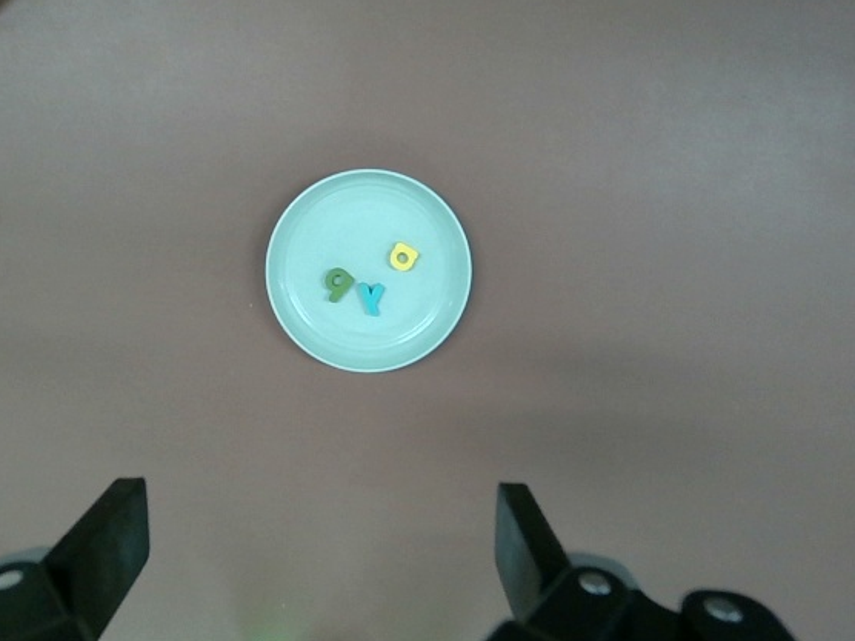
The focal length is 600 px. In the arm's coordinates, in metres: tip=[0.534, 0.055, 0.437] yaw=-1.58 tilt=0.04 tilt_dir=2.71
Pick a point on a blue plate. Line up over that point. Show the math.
Blue plate: pixel (348, 222)
Spot straight below the gripper: (358, 273)
Gap right in the image ~ -0.009 m
Gap up in the image ~ 0.052 m
Image right, in the arm's axes = (cos(yaw), sin(yaw)) = (cos(-1.58), sin(-1.58)) = (-0.009, -1.000)
Image up, in the arm's axes = (-sin(yaw), cos(yaw)) = (1.000, -0.009)
Move = gap right * image right + gap up * image up = -0.009 * (-0.009, -1.000) + 0.052 * (1.000, -0.009) = (0.052, 0.009) m
New position = tip + move = (0.534, 0.055) + (0.052, 0.009) = (0.586, 0.064) m
Distance to move = sqrt(0.052**2 + 0.009**2) = 0.053 m
Lined up already (within 0.02 m)? 0.053 >= 0.02, so no
